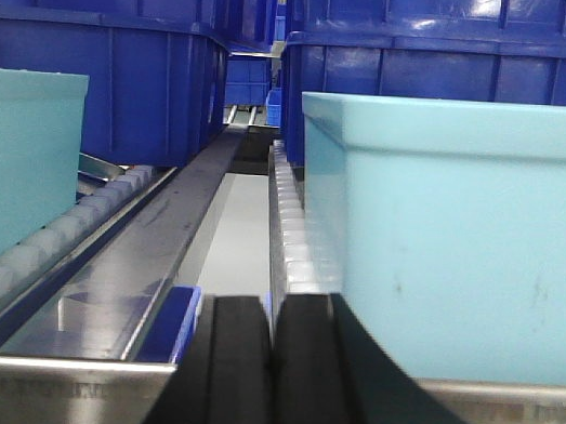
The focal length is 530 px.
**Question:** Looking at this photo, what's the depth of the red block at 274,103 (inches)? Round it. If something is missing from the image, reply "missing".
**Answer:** missing

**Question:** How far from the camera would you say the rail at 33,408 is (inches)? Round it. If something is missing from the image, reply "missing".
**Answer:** 8 in.

